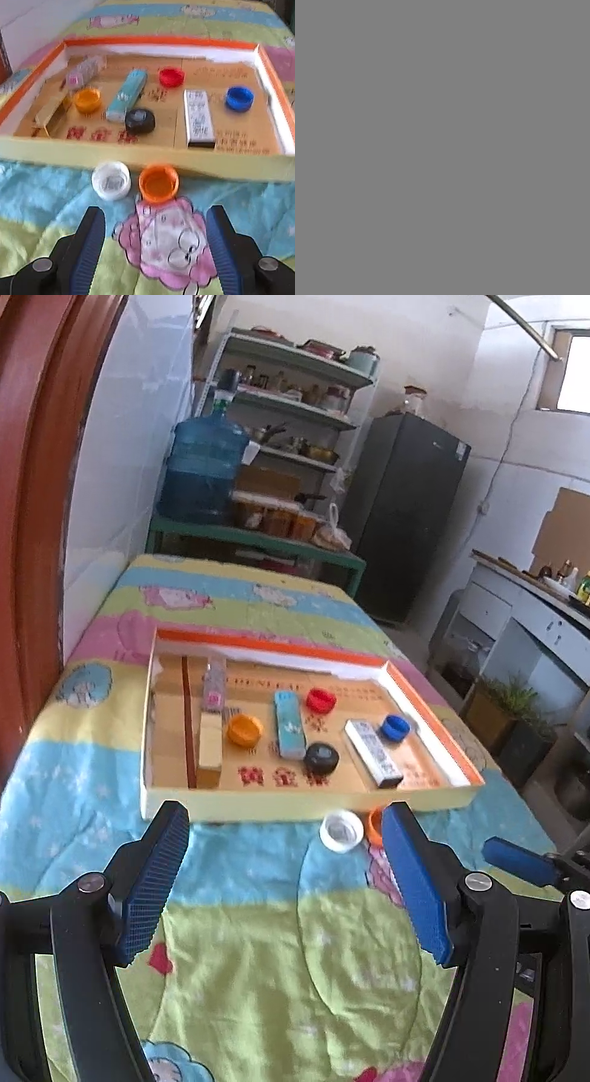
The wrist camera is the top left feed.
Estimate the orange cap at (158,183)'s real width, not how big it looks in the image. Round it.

3cm

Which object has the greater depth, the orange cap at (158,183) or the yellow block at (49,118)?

the yellow block

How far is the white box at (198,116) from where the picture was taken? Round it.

26cm

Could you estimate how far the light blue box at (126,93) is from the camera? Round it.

29cm

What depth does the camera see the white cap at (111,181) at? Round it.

22cm

